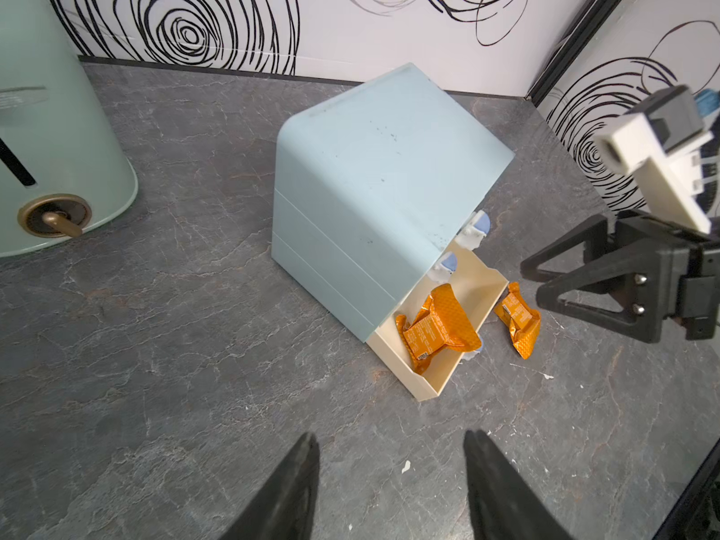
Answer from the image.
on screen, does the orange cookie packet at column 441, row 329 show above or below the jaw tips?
The orange cookie packet at column 441, row 329 appears above the jaw tips in the photo.

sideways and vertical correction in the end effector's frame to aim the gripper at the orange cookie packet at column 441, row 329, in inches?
You'd move 2.0 in right and 3.8 in down.

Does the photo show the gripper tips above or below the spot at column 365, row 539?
In the photo, the gripper tips are above the spot at column 365, row 539.

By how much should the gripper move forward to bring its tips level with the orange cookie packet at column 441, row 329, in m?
That'd be 0.186 m.

